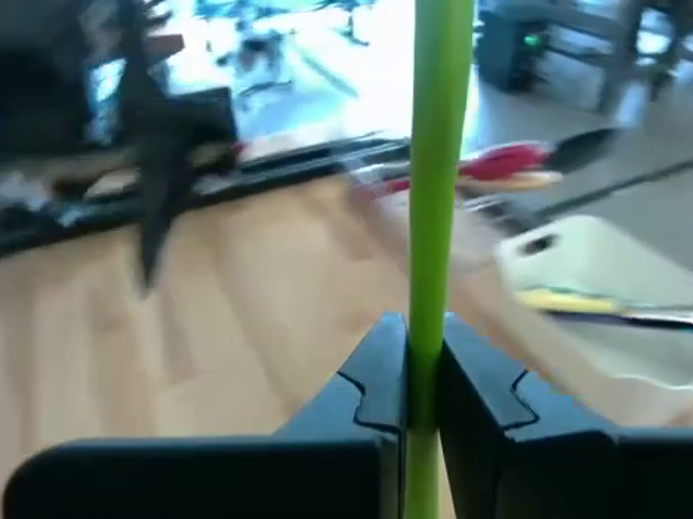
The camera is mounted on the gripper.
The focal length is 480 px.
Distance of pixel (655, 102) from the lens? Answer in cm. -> around 339.3 cm
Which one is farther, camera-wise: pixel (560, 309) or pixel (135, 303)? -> pixel (135, 303)
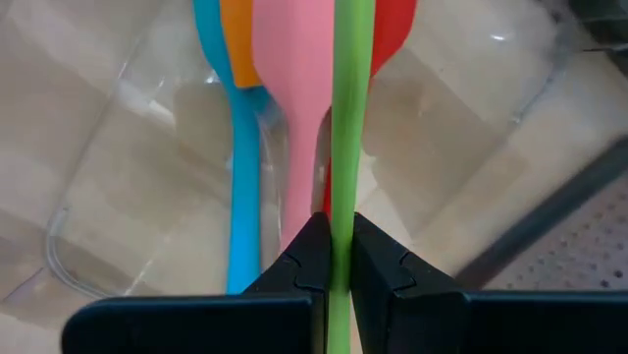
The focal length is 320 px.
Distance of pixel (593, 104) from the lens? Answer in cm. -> around 14.3 cm
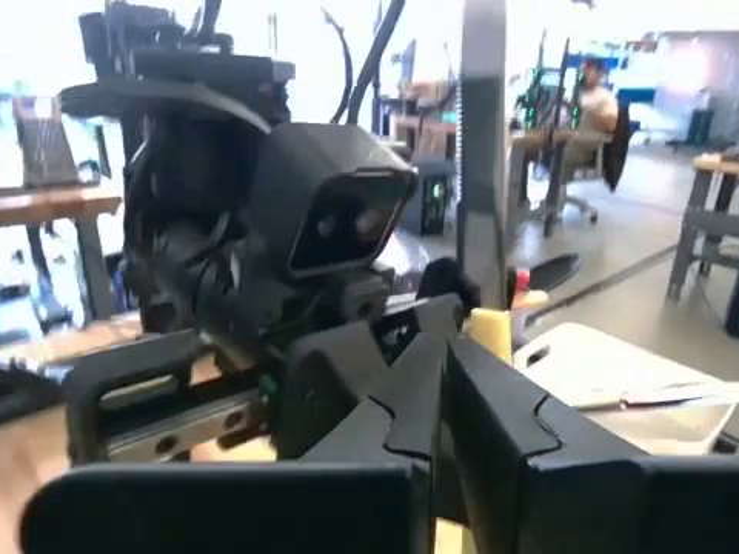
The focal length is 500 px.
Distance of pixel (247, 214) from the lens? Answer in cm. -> around 19.4 cm
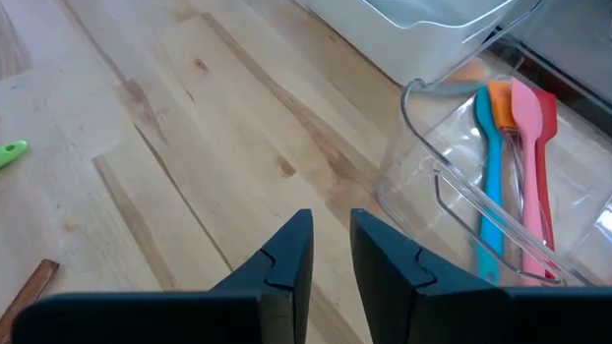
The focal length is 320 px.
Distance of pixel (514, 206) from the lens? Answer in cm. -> around 25.9 cm
